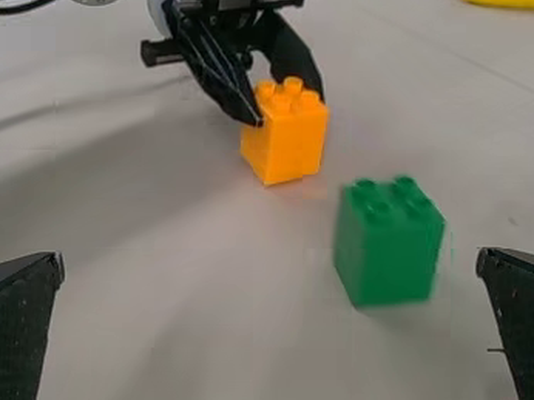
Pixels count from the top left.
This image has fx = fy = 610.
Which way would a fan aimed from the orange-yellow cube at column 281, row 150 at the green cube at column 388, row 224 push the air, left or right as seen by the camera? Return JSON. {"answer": "right"}
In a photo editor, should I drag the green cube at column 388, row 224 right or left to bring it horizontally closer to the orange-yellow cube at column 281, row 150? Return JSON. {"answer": "left"}
